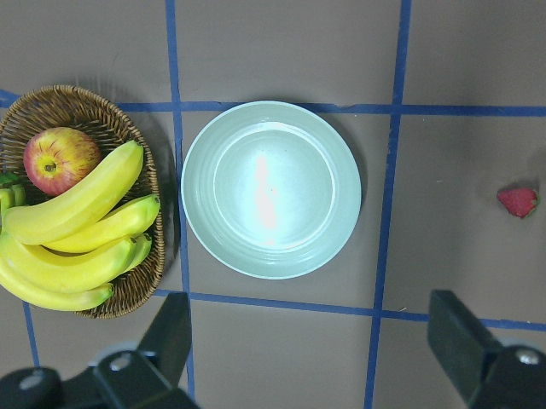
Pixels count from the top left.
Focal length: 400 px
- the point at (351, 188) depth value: 42.2 cm
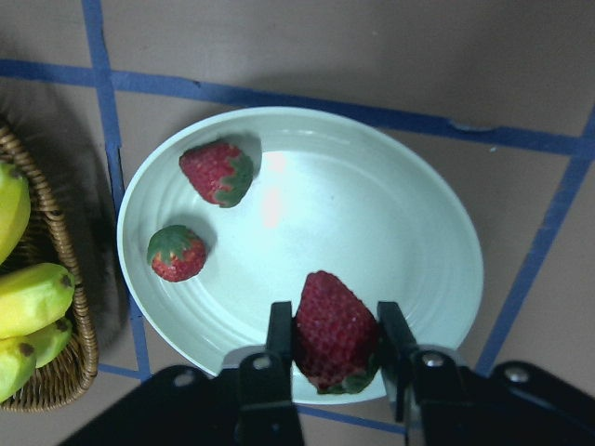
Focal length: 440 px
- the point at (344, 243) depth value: 24.1 cm
